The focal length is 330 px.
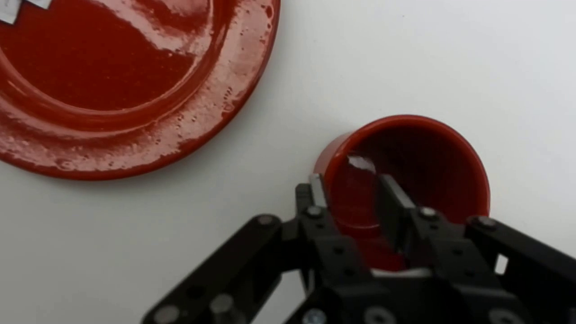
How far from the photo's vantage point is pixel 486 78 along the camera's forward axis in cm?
26.0

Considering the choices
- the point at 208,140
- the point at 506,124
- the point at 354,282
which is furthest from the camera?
the point at 506,124

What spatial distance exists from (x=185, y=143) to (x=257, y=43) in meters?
0.089

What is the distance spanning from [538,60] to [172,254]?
1.075 ft

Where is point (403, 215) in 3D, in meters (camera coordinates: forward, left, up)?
(0.135, -0.046, -0.021)

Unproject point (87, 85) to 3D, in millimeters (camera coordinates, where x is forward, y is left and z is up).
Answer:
(249, 153, 58)

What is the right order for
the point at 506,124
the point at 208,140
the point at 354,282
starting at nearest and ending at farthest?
the point at 354,282 < the point at 208,140 < the point at 506,124

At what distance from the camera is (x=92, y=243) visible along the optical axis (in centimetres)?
26.0

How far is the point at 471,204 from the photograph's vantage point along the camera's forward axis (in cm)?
19.1

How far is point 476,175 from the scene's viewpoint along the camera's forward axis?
0.185m

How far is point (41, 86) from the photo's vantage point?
0.813 ft

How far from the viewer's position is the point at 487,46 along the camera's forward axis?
10.16 inches

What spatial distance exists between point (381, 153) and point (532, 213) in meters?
0.139

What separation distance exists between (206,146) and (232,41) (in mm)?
81

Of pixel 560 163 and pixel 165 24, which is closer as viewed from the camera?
pixel 165 24

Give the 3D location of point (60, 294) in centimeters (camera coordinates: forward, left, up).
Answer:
(26.2, 18.1, -10.4)

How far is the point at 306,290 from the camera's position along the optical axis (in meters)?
0.120

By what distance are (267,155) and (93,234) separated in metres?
0.149

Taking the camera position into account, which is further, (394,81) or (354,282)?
(394,81)

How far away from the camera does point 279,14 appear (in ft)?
0.779

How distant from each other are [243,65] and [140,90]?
0.270ft

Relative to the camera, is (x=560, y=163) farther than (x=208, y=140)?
Yes

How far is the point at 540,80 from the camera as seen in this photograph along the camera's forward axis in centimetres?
26.2
